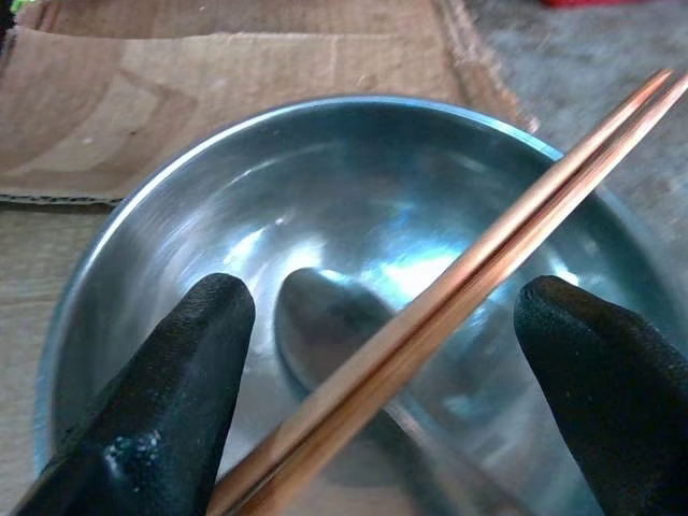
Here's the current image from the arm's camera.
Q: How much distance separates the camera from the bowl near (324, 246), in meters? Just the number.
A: 0.162
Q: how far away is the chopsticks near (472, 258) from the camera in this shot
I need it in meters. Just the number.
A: 0.112
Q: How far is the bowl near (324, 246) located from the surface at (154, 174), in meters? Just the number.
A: 0.062
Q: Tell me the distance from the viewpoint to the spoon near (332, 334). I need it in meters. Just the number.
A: 0.136
